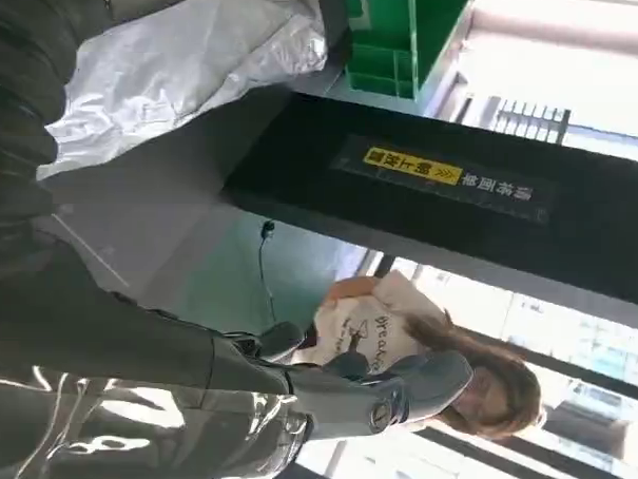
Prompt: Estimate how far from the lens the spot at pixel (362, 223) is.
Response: Approximately 39.8 cm

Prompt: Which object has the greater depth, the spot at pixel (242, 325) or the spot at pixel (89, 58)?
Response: The spot at pixel (242, 325)

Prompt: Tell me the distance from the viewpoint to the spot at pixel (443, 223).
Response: Approximately 38.0 cm

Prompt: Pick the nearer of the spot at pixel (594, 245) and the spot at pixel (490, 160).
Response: The spot at pixel (594, 245)

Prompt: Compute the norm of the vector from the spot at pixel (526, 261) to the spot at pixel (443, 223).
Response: Approximately 7.4 cm

